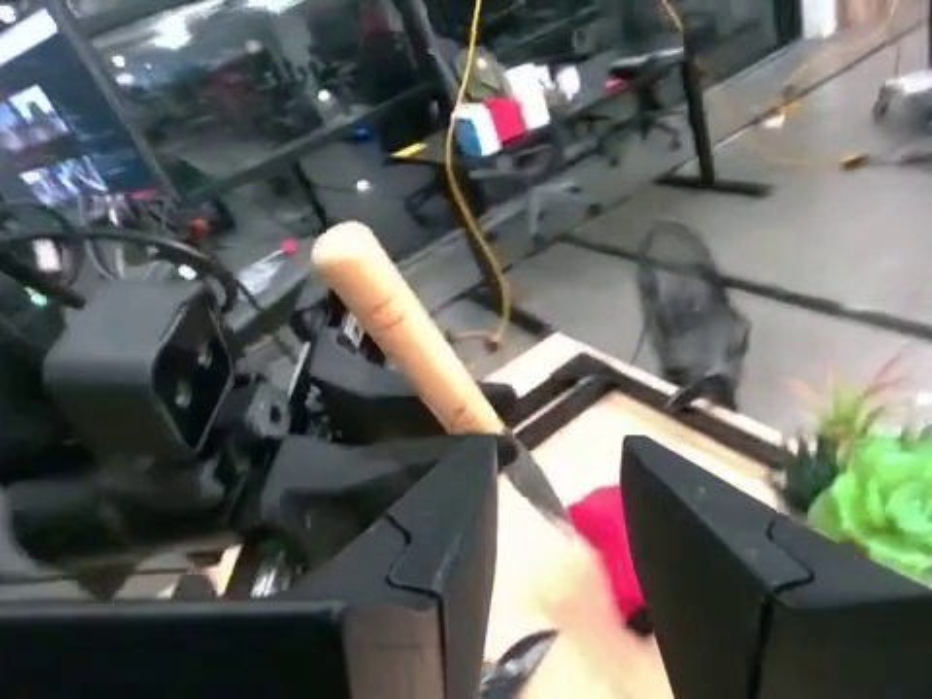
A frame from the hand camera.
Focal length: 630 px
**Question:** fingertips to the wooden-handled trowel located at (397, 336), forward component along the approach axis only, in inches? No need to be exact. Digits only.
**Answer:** 3

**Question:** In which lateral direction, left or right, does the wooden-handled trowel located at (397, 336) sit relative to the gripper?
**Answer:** left

